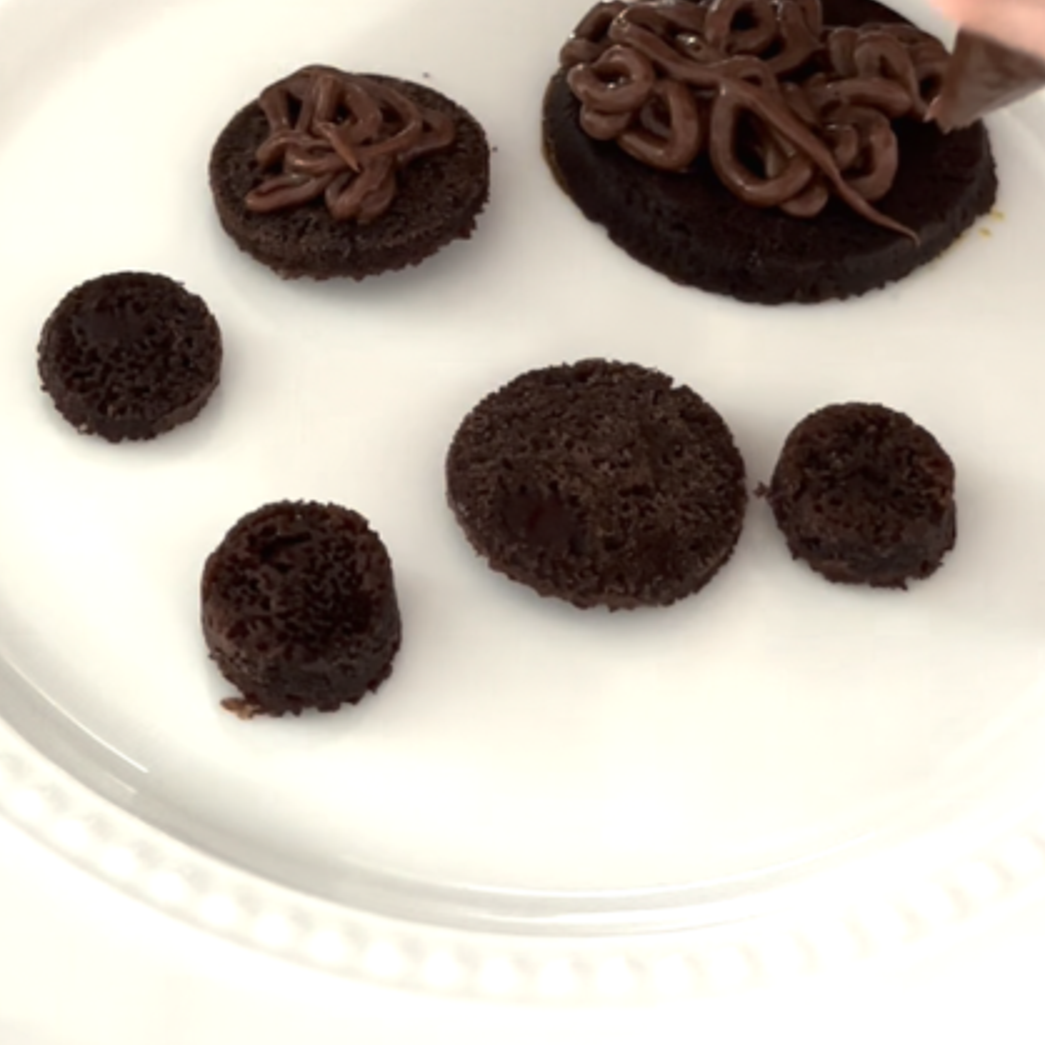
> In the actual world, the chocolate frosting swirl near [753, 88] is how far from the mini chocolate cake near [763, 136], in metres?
0.007m
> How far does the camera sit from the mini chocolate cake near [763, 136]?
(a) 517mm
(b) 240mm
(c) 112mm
(a)
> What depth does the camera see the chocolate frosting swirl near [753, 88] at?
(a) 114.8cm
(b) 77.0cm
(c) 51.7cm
(c)
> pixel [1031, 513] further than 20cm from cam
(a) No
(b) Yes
(b)
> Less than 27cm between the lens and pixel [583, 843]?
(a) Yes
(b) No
(b)
